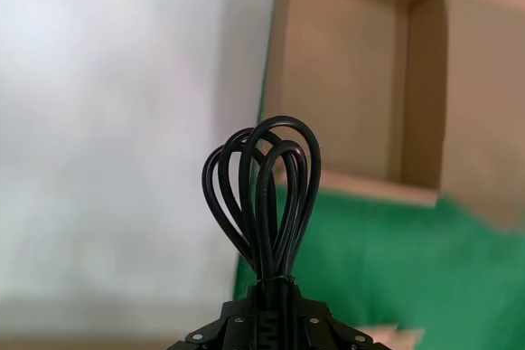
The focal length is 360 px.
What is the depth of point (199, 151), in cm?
32.7
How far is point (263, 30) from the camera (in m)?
0.36
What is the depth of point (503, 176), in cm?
36.1
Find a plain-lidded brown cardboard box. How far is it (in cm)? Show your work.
Location: (356, 59)
Opposite edges: (267, 69), (443, 81)
Size in the image = sqrt((443 - 267)**2 + (81 - 69)**2) = 176 px
Physical size ~ 18.2 cm
Distance from the camera = focal length * physical size / size in the image = 360 * 18.2 / 176 = 37.2 cm
